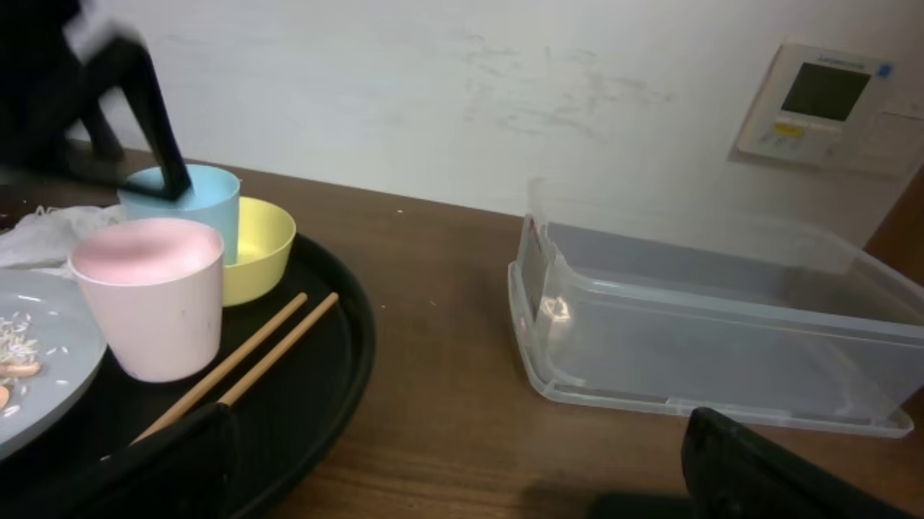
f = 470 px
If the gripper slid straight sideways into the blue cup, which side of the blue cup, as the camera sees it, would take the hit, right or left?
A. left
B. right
B. right
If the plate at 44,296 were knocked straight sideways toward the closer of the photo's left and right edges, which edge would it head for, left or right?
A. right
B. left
B. left
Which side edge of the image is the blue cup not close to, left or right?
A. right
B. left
A. right
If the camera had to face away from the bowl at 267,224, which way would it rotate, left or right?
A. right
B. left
A. right
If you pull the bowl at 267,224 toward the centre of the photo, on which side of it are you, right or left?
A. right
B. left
A. right
